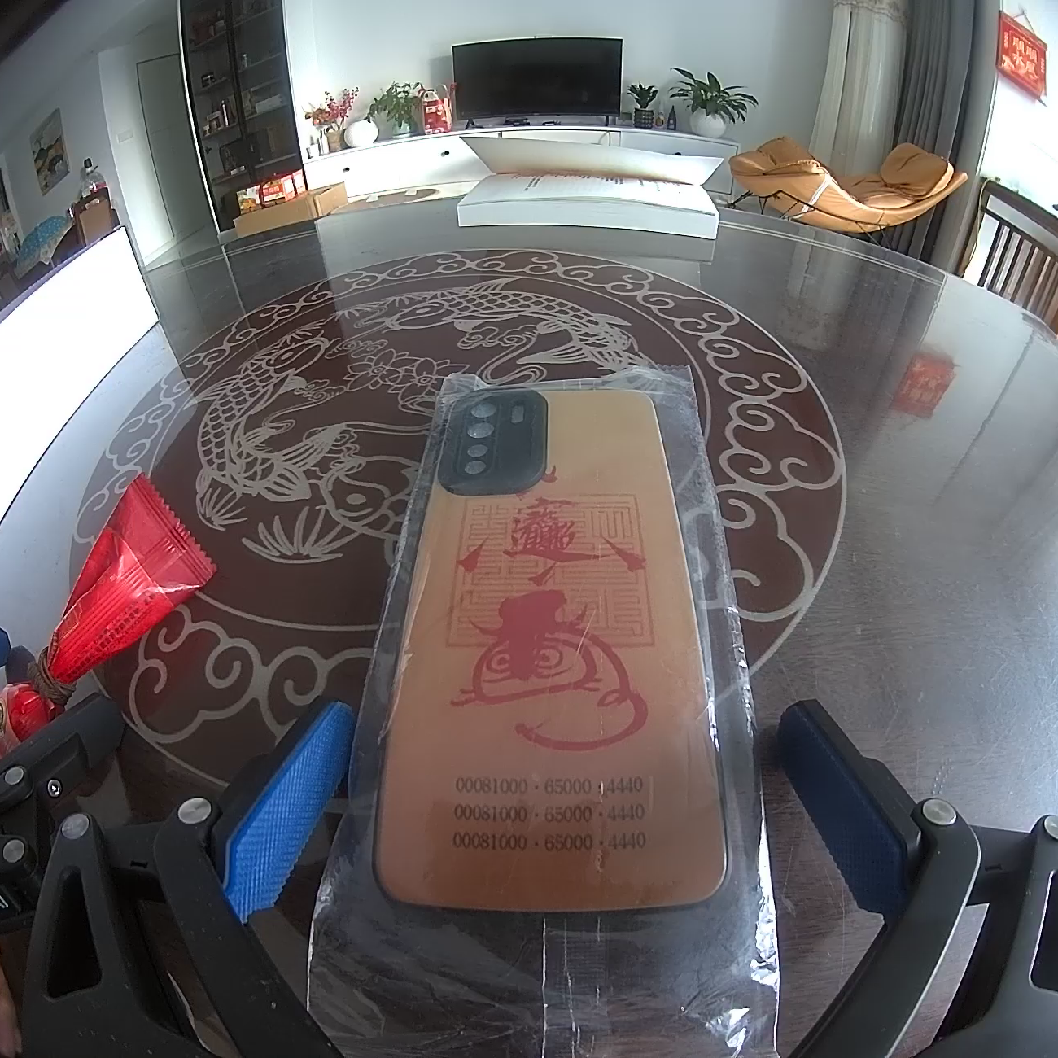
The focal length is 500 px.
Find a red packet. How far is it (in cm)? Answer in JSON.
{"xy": [146, 563], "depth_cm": 11.1}
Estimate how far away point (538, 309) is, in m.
0.232
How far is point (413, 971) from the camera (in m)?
0.060
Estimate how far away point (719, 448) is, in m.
0.170
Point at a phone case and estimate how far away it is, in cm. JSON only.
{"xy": [553, 762], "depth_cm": 8.3}
